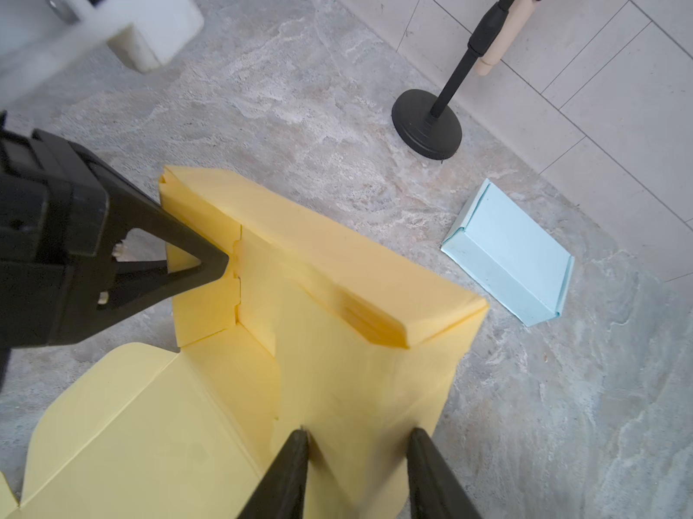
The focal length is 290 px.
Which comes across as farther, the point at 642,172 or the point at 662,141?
the point at 642,172

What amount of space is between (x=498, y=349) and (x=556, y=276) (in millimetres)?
119

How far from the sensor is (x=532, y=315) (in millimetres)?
355

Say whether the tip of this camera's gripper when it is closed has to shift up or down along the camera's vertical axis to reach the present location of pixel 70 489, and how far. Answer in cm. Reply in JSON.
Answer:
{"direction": "down", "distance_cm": 6.9}

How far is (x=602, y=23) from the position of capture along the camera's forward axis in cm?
40.1

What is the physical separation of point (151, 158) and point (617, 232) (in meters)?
0.728

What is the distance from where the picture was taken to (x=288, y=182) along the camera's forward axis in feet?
1.110

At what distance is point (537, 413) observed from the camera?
0.323 m

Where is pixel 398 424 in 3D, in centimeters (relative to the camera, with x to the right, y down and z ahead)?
(1.5, 4.3, 7.9)

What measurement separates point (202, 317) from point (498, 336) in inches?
12.82

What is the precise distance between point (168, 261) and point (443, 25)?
0.546 metres

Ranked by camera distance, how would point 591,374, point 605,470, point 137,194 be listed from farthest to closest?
point 591,374, point 605,470, point 137,194

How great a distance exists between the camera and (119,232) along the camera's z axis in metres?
0.116

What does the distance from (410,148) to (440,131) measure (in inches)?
2.11

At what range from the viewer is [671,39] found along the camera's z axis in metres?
0.379

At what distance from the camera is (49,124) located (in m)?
0.279

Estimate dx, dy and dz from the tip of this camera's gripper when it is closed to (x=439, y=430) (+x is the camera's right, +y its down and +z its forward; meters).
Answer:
(0.092, 0.104, 0.188)

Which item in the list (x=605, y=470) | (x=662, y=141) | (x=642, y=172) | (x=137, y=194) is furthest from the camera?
(x=642, y=172)

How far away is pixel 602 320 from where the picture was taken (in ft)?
1.394

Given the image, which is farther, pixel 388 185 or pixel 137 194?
pixel 388 185

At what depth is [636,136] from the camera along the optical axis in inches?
17.61

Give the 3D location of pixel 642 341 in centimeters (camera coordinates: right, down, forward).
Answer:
(46.2, 12.0, 43.8)

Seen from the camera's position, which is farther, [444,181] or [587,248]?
[587,248]

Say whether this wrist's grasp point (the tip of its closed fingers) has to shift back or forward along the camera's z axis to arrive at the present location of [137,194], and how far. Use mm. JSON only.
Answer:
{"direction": "forward", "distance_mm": 33}

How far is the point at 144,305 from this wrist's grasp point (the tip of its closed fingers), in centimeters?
11.6

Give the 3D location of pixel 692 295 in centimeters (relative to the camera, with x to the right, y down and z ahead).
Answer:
(64.7, 6.2, 52.9)

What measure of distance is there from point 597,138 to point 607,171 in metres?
0.060
